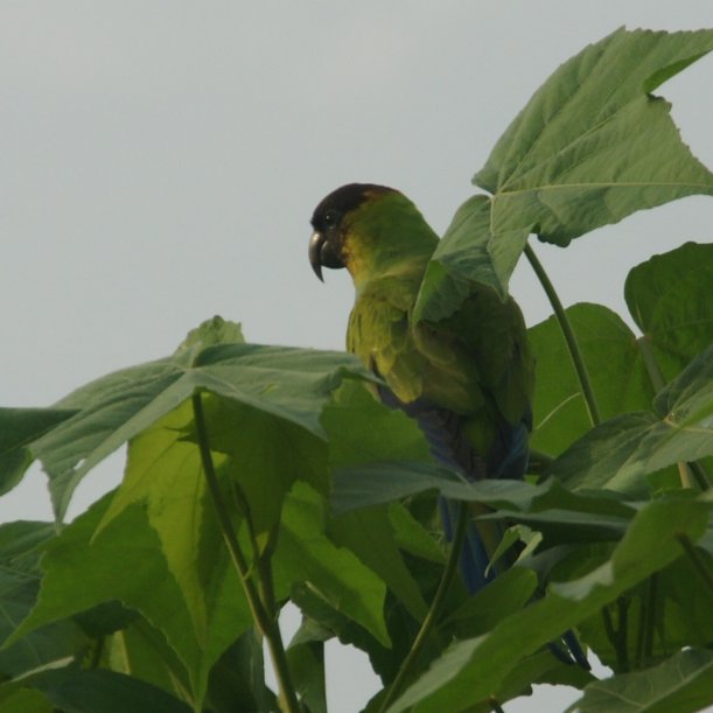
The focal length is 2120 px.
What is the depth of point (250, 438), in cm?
87.2
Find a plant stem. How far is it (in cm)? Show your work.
Pixel: (566, 336)
Edge pixels: (529, 243), (601, 420)
Size in pixels = √((601 - 529)² + (420 - 243)²) = 191 px
Physical size ≈ 9.7 cm
Distance = focal length × physical size / size in pixels = 2120 × 9.7 / 191 = 107.7 cm
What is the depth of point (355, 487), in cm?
86.9
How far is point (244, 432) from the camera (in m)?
0.873
